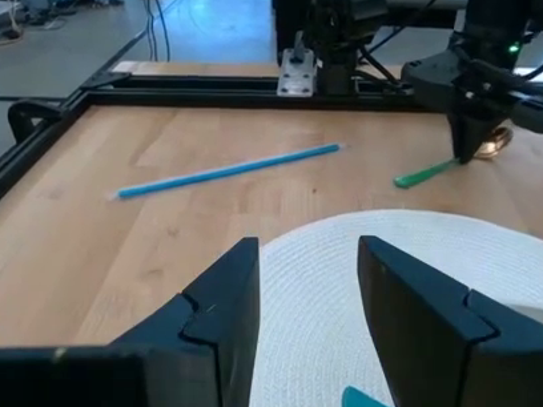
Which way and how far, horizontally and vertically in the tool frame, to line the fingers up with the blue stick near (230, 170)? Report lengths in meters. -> Aligning the claw with the blue stick near (230, 170) in the gripper's own frame takes 0.051 meters to the left and 0.105 meters down.
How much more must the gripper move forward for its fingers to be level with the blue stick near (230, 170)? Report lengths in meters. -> Still 0.363 meters.
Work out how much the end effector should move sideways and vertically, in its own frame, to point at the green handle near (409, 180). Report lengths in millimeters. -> You'd move 144 millimeters to the right and 108 millimeters down.
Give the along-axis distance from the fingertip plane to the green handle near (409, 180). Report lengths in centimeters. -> Around 34.1 centimeters forward.
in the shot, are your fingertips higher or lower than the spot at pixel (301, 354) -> The fingertips are higher in the shot.
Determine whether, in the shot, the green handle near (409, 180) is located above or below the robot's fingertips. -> The green handle near (409, 180) appears above the robot's fingertips in the shot.
